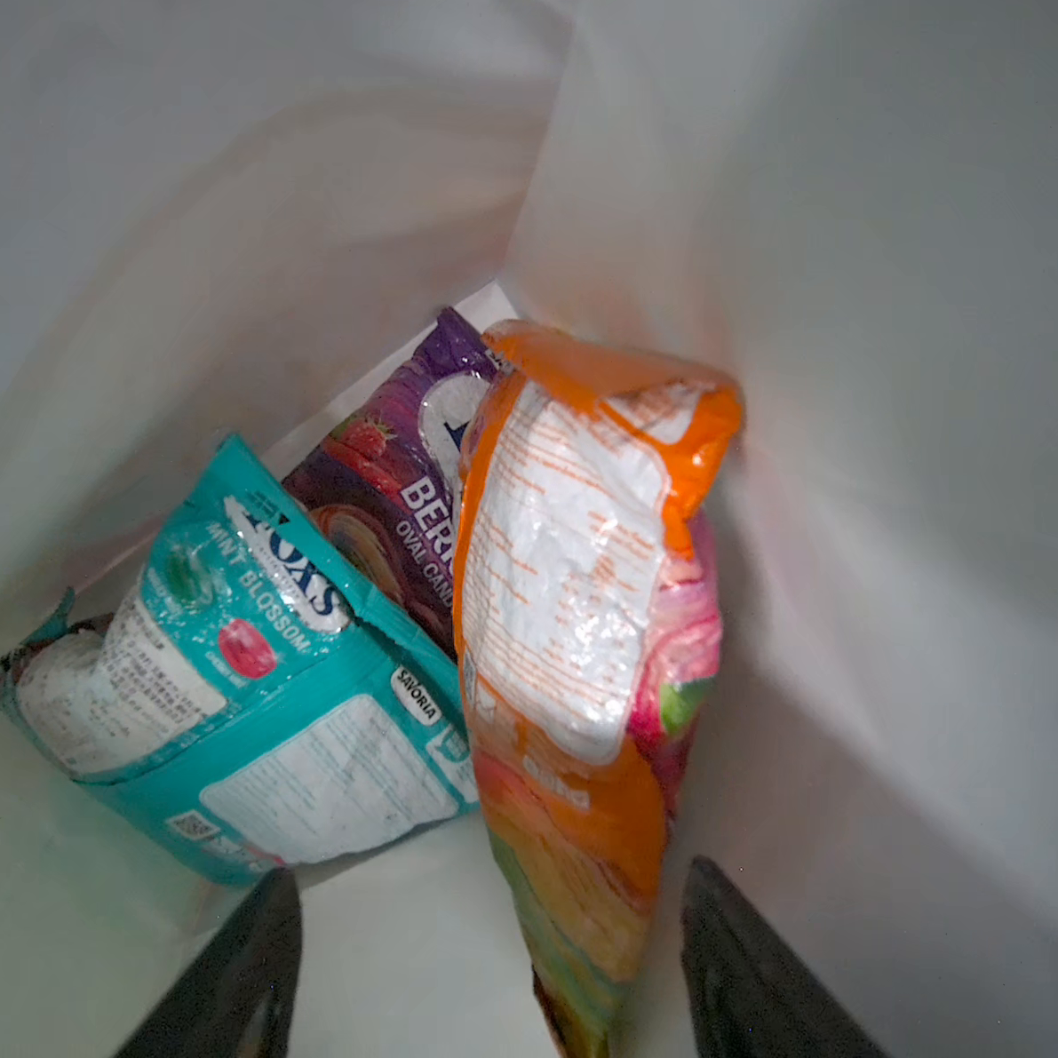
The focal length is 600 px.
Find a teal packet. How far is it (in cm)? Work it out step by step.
Location: (249, 708)
Edge pixels: (132, 589), (381, 844)
Apparent span = sqrt((381 - 132)**2 + (844 - 589)**2) = 356 px
True span ~ 9.7 cm
Depth = focal length * true span / apparent span = 600 * 9.7 / 356 = 16.3 cm
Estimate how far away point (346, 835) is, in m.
0.18
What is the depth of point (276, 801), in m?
0.17
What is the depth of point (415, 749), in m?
0.16
